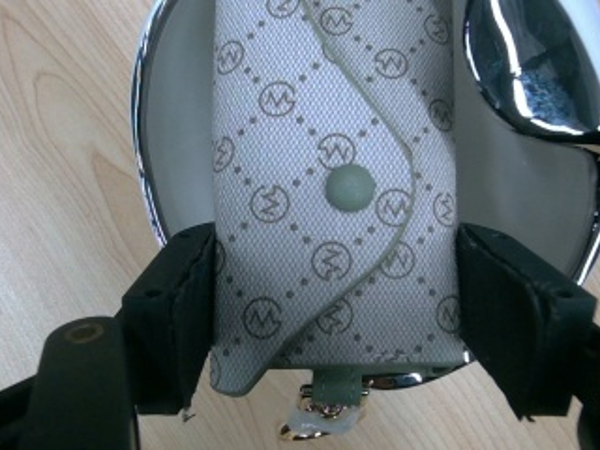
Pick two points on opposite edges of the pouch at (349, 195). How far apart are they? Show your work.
Physical size ≈ 4.8 cm
Edge pixels: (216, 199), (454, 193)
Size in pixels = √((454 - 216)² + (199 - 193)²) = 238 px
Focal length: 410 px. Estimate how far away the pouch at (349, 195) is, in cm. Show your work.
Depth = focal length × physical size / size in pixels = 410 × 4.8 / 238 = 8.3 cm
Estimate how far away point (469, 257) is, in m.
0.080
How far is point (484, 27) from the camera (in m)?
0.080
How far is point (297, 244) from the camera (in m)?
0.077
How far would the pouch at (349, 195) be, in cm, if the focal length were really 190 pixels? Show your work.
Depth = focal length × physical size / size in pixels = 190 × 4.8 / 238 = 3.8 cm
